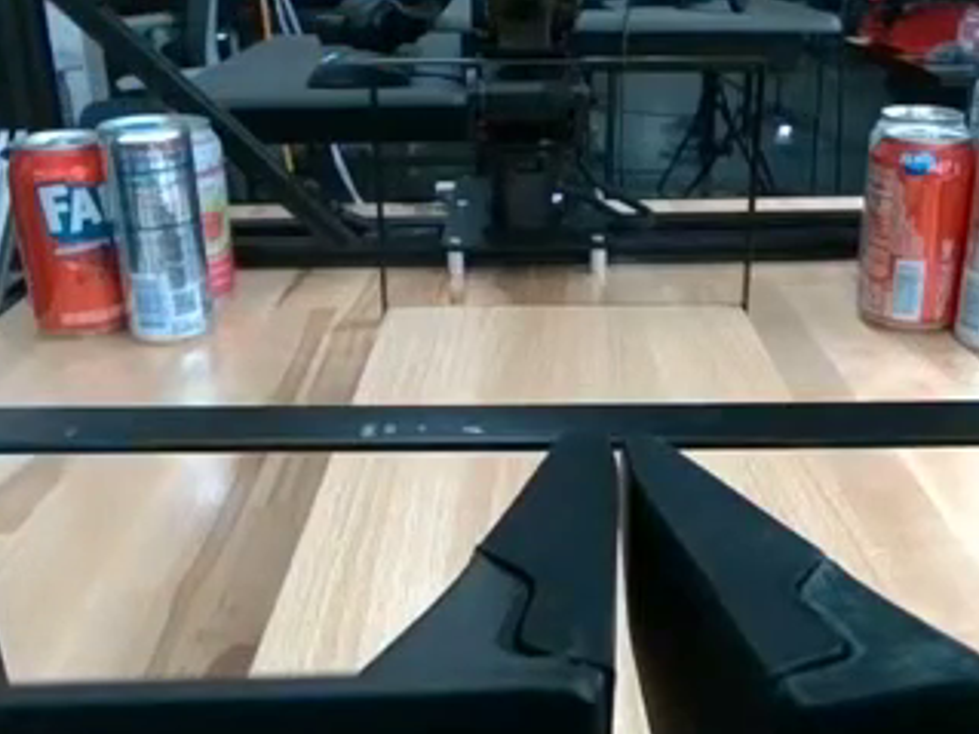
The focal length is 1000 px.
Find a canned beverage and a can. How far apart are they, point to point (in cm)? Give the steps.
Canned beverage: at (916, 158), depth ~ 59.6 cm
Can: at (65, 234), depth ~ 60.5 cm
Gap across the image ~ 51.8 cm
Depth gap = 60.5 - 59.6 = 0.9 cm
Total distance = sqrt(gap across the image**2 + depth gap**2) = sqrt(51.8**2 + 0.9**2) = 51.8 cm
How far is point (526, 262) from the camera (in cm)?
76.6
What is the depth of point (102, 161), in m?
0.600
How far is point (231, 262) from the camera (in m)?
0.697
